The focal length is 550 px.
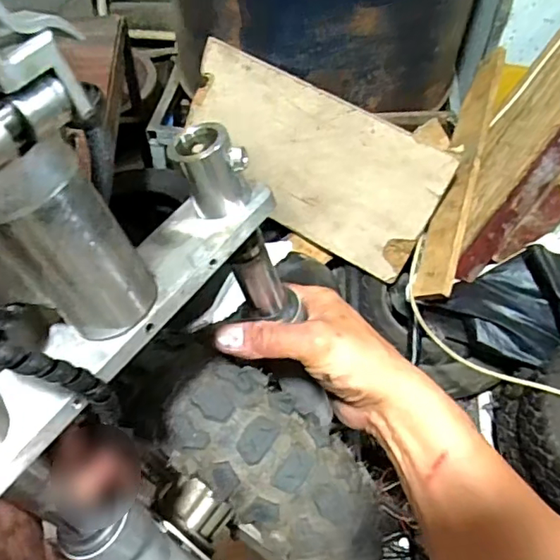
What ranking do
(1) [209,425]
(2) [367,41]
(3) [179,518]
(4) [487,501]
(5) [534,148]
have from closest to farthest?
(4) [487,501] → (1) [209,425] → (3) [179,518] → (5) [534,148] → (2) [367,41]

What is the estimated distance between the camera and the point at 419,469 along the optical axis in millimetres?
338

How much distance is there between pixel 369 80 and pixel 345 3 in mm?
130

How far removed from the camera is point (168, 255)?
302 millimetres

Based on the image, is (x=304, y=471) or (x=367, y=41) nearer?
(x=304, y=471)

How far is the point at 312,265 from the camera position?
2.808ft

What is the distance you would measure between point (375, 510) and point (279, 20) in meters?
0.726

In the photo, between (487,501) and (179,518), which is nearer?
(487,501)

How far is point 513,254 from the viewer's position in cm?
82.7

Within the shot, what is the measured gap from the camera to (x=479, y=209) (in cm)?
81.0

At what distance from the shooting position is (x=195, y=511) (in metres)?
0.419

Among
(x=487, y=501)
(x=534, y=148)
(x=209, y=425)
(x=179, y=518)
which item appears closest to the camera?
(x=487, y=501)

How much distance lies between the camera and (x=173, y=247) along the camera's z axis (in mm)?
305

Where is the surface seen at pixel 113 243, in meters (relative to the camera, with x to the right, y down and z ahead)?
(-0.077, -0.017, 0.253)

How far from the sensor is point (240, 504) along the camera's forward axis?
33.9 cm

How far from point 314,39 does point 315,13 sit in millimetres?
38

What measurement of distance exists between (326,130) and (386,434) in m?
0.616

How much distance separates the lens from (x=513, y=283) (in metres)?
0.817

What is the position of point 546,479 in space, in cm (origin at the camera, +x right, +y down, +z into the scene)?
(31.6, 23.6, 64.9)

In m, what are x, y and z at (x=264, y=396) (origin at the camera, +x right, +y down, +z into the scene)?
(-0.011, 0.077, 0.363)

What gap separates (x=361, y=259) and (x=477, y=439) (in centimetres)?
61.5

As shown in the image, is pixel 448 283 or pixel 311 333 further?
pixel 448 283

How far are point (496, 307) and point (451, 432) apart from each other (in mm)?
508
